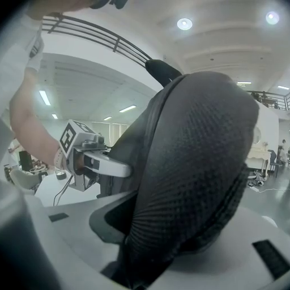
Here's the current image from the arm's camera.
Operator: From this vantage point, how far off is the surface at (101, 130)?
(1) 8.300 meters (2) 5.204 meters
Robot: (2) 5.204 meters
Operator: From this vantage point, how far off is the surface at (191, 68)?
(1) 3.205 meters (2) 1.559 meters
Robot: (1) 3.205 meters
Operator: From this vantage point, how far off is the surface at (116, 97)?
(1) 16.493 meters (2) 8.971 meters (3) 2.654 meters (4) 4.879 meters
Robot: (3) 2.654 meters
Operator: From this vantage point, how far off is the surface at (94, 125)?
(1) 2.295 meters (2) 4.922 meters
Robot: (2) 4.922 meters
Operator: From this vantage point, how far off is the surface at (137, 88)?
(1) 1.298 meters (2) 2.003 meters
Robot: (2) 2.003 meters
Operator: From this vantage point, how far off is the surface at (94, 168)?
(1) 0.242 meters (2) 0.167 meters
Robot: (2) 0.167 meters
